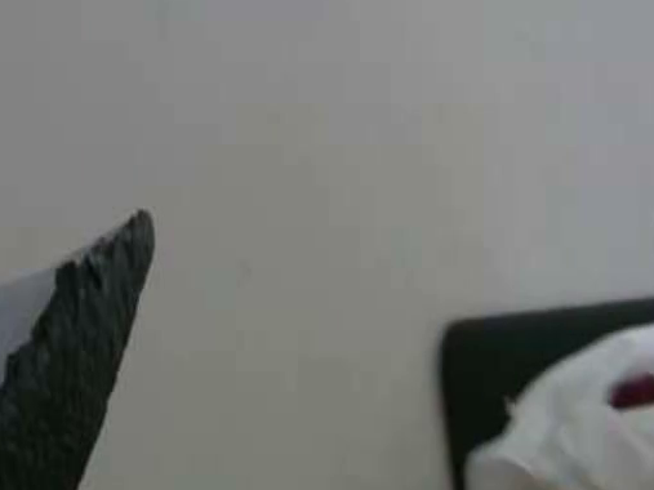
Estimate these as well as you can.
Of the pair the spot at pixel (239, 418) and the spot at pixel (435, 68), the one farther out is the spot at pixel (435, 68).
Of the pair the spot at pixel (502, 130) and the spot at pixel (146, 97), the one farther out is the spot at pixel (502, 130).
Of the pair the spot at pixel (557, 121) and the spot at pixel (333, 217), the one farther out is the spot at pixel (557, 121).
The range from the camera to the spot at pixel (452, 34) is 221cm.
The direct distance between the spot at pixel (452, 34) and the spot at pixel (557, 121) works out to 55cm.
